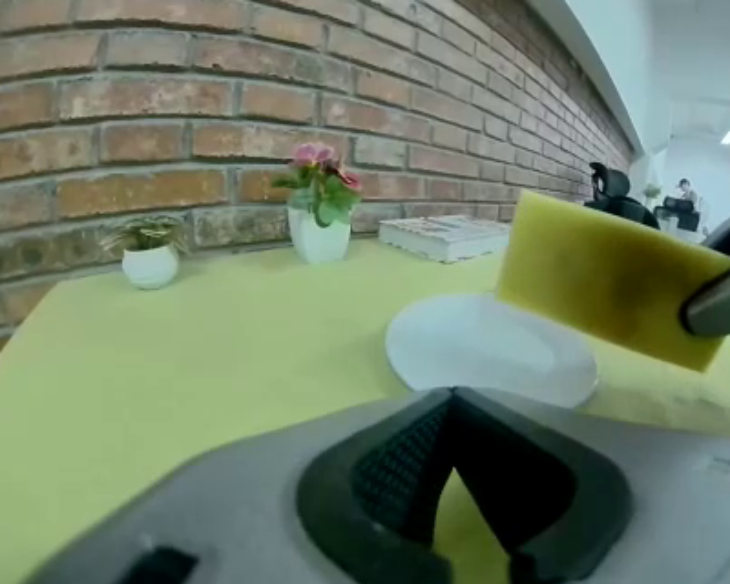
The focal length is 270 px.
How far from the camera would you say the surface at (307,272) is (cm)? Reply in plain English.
34 cm.
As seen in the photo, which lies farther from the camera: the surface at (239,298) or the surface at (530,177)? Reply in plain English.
I'd go with the surface at (530,177).
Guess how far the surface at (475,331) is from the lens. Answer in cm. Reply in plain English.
The depth is 21 cm.
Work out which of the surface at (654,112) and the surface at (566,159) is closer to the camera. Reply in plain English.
Closer: the surface at (566,159)
